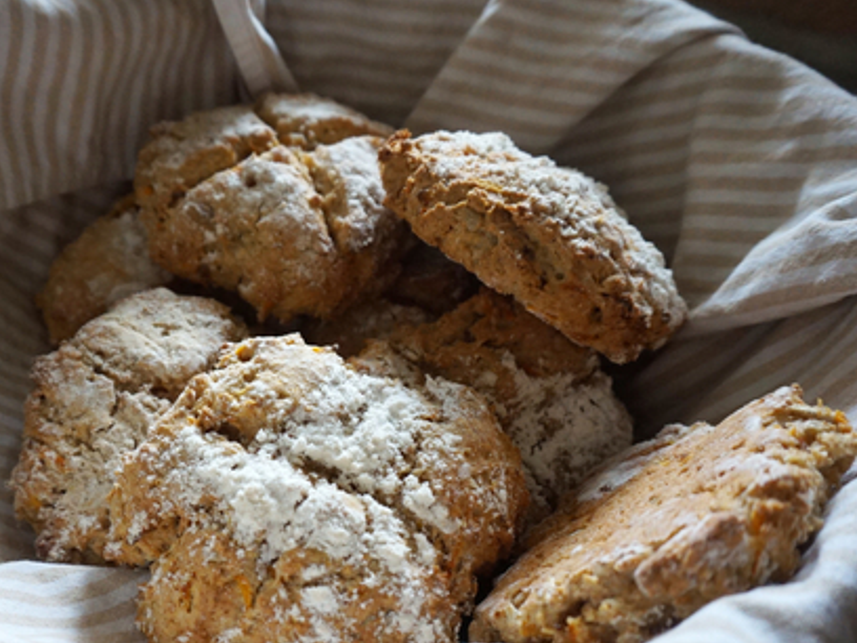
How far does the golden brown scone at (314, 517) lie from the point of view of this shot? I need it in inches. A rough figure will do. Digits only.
10
